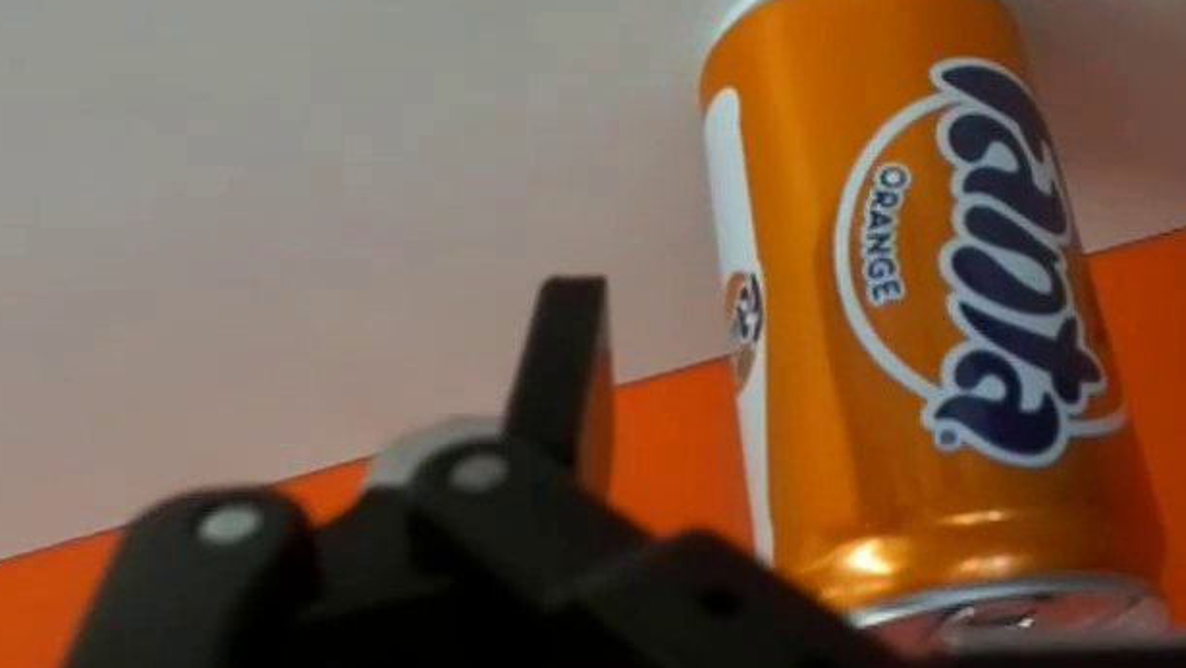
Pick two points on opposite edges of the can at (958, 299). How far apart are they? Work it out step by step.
Real size ≈ 5.1 cm
Endpoints: (730, 328), (1092, 282)
Size in the image = √((1092 − 730)² + (328 − 282)²) = 365 px
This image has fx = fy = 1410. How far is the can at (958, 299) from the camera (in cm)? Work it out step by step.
Depth = focal length × real size / size in the image = 1410 × 5.1 / 365 = 19.7 cm
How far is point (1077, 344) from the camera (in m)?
0.188
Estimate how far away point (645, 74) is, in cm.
24.3
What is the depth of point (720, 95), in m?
0.224
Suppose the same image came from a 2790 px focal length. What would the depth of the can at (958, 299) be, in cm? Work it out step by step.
Depth = focal length × real size / size in the image = 2790 × 5.1 / 365 = 39.0 cm
